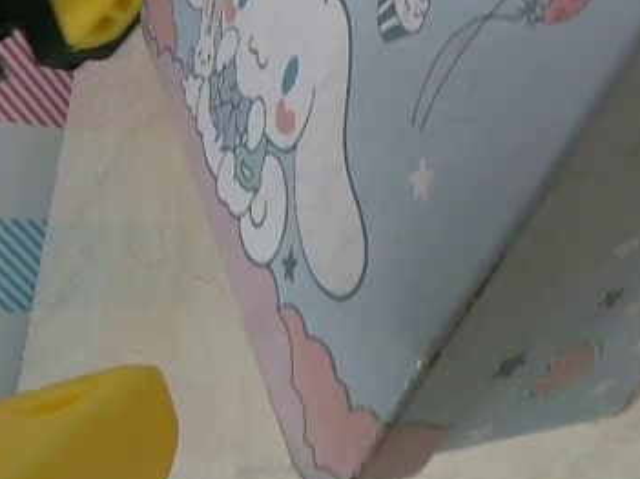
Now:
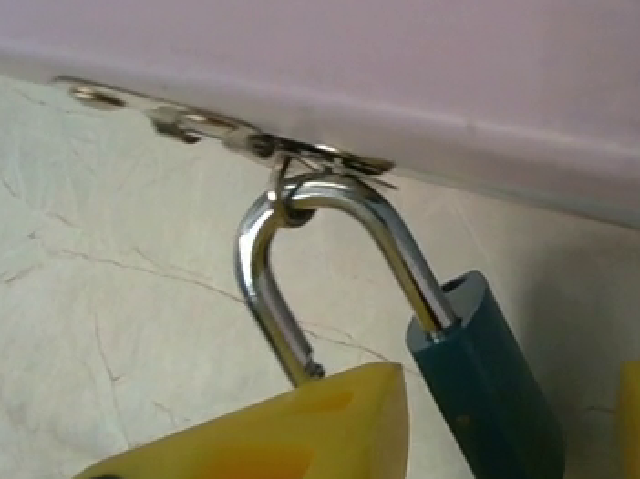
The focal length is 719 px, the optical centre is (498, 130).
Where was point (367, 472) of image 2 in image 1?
on the gripper
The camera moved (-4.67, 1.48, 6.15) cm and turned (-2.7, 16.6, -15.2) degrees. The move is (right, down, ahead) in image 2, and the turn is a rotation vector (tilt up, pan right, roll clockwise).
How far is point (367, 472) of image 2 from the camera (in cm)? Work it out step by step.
In image 1: it moves with the camera, so can't triangulate
Estimated depth ≈ 7.1 cm
